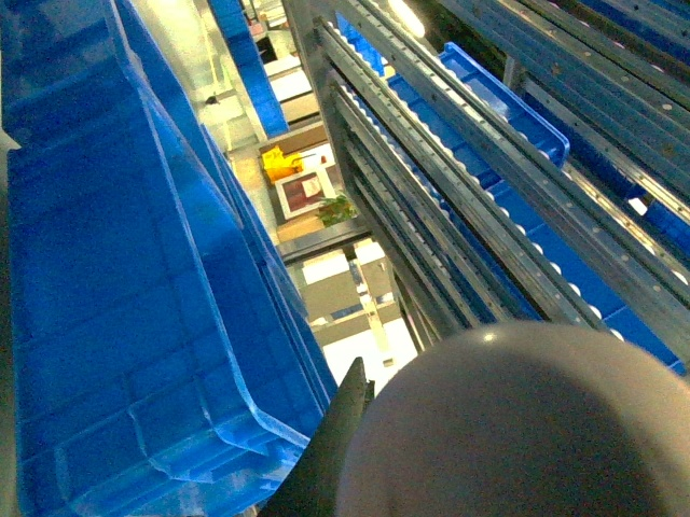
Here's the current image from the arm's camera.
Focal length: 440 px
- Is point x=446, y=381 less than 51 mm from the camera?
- No
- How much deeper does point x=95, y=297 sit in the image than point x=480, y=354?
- Point x=95, y=297 is farther from the camera than point x=480, y=354 by 271 mm.
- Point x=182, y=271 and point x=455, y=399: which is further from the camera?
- From the camera's viewpoint, the farther of point x=182, y=271 and point x=455, y=399 is point x=182, y=271.
